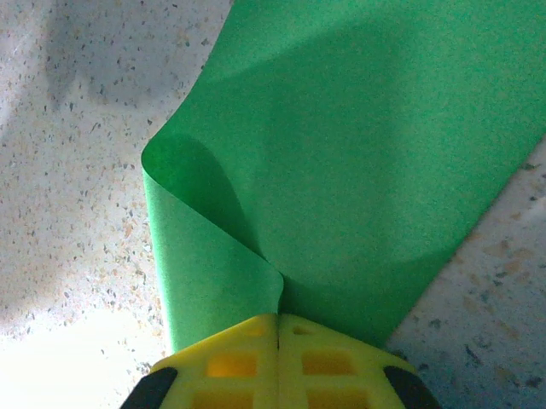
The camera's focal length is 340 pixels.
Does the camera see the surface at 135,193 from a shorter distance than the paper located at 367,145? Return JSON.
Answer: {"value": false}
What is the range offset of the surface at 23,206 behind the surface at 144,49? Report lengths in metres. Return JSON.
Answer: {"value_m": 0.057}
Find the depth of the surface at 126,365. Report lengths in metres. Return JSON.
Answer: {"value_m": 0.135}
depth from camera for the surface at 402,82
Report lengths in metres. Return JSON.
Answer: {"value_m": 0.078}
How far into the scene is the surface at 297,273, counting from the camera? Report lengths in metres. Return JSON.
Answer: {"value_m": 0.092}
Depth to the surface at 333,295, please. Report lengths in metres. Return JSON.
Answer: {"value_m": 0.087}
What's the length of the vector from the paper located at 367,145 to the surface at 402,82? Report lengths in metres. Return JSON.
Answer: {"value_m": 0.016}
